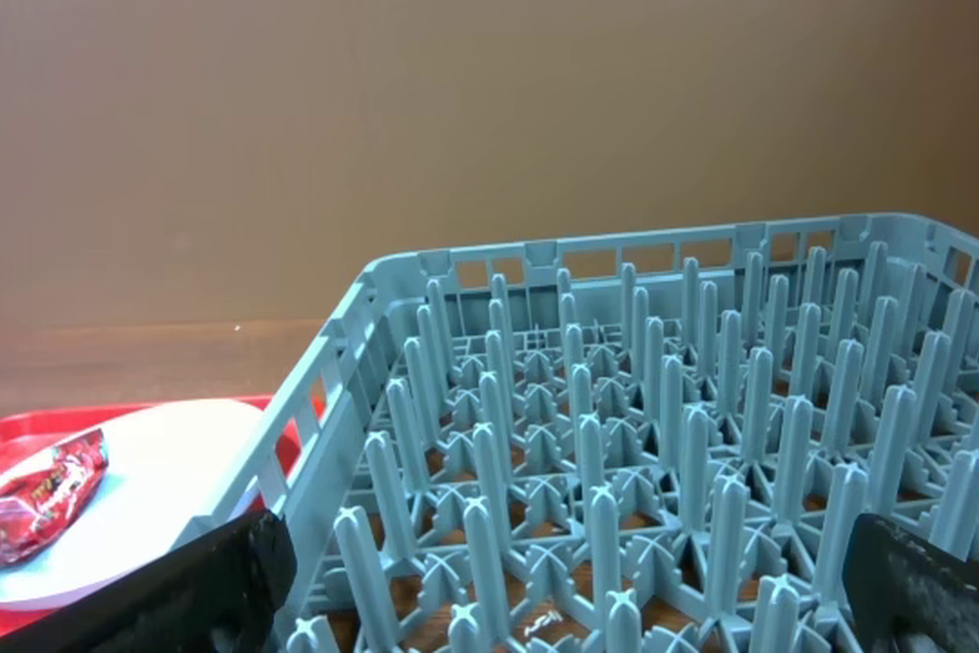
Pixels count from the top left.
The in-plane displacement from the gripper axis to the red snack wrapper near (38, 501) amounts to 330 millimetres to the left and 181 millimetres down.
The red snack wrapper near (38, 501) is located 433 millimetres from the end effector's fingertips.
